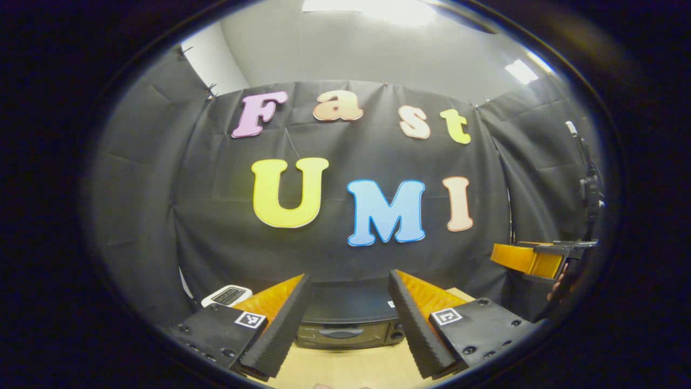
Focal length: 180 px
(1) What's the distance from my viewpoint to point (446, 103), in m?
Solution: Approx. 0.93 m.
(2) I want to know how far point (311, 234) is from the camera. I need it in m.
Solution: Approx. 0.75 m.
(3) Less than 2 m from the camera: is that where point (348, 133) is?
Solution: Yes.
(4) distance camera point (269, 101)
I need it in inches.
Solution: Approx. 33 in.
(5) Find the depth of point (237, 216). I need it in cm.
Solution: Approx. 71 cm.
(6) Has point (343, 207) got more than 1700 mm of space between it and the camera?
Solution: No.
